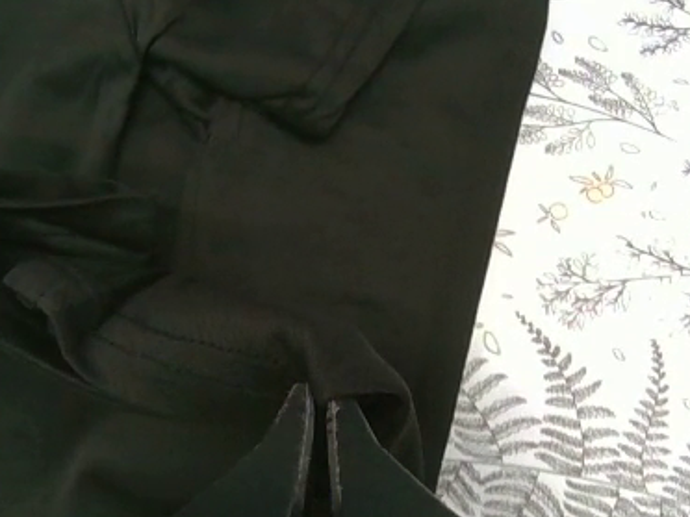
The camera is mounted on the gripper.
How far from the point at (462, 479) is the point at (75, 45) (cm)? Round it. Roughly 21cm
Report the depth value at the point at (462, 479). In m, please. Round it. Roughly 0.23m
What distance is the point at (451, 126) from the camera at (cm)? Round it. Roughly 25cm
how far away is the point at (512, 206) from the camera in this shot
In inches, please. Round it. Roughly 10in
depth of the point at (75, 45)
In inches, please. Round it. Roughly 11in
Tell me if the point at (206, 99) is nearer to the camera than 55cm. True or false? True
